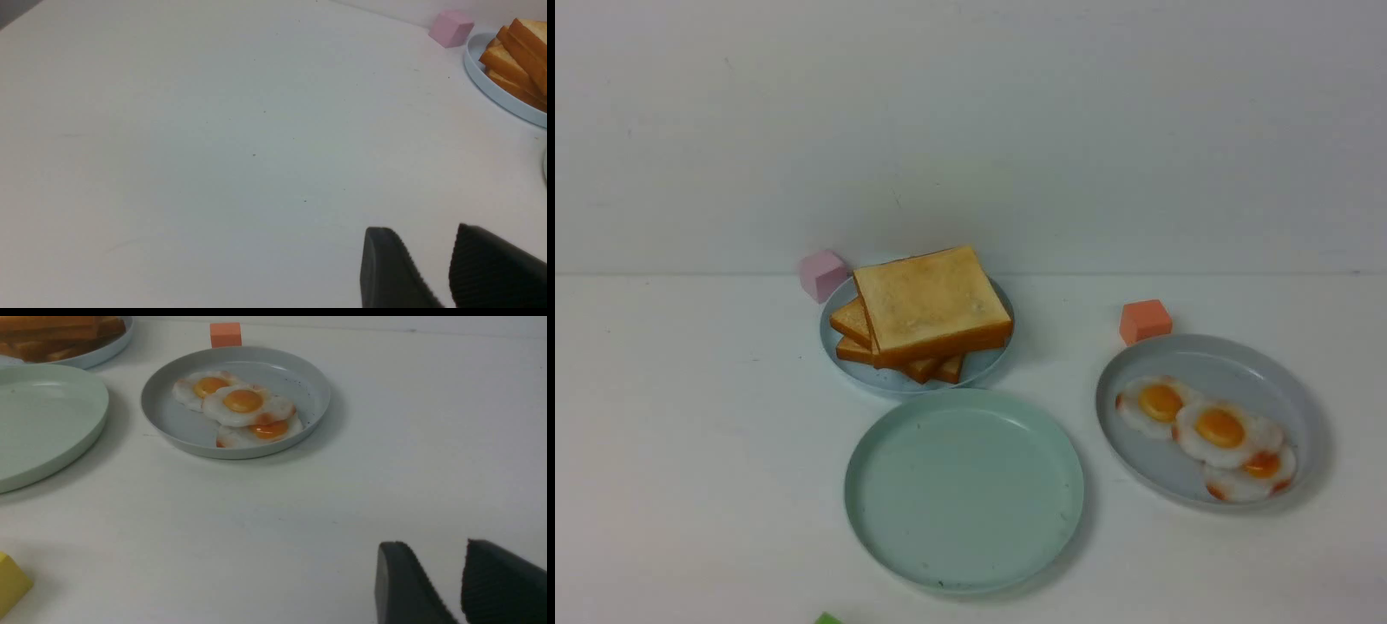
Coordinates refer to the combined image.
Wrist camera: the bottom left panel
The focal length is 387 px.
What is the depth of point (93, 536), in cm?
28.4
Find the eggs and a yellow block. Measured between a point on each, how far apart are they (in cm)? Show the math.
Eggs: pixel (243, 401), depth ≈ 37.5 cm
Yellow block: pixel (10, 583), depth ≈ 23.7 cm
Difference across the image ≈ 18.9 cm
Depth difference = 37.5 − 23.7 = 13.8 cm
Straight-line distance = √(difference across the image² + depth difference²) = √(18.9² + 13.8²) = 23.4 cm
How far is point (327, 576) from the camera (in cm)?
26.1
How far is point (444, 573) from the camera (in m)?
0.26
